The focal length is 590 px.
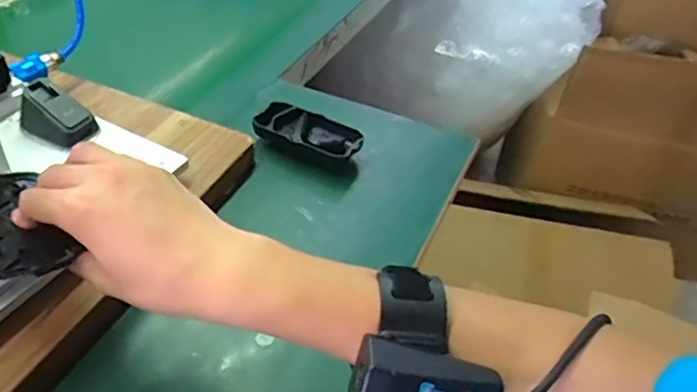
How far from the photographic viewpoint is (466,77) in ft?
4.325

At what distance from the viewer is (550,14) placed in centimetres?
132.5

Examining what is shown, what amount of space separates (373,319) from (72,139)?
319 mm

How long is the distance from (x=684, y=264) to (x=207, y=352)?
165.2 cm

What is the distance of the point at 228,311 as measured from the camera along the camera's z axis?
1.037ft

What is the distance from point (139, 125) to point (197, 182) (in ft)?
0.363

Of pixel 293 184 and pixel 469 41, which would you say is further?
pixel 469 41

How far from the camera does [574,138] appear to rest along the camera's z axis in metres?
1.455

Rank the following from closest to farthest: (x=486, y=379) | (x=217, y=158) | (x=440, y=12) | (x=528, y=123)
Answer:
1. (x=486, y=379)
2. (x=217, y=158)
3. (x=440, y=12)
4. (x=528, y=123)

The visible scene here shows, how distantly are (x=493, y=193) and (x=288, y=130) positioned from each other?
2.821 feet

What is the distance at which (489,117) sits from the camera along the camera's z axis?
4.729 ft

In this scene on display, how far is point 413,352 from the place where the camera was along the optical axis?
29.5 centimetres

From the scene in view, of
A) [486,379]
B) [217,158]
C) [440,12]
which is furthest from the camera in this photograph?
[440,12]

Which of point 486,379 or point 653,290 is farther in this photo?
point 653,290

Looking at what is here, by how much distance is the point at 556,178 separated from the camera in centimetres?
154.5

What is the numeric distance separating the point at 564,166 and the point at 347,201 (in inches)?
43.04

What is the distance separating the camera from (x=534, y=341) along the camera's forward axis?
339 mm

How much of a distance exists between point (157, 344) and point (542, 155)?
126.8 cm

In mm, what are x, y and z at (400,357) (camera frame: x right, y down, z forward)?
(24, 77, 288)

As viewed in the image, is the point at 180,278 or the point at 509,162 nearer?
the point at 180,278

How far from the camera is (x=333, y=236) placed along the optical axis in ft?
1.731

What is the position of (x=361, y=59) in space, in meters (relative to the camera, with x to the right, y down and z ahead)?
(0.028, -0.322, 1.392)

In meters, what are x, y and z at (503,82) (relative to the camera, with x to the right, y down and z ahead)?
(0.339, -0.252, 1.342)
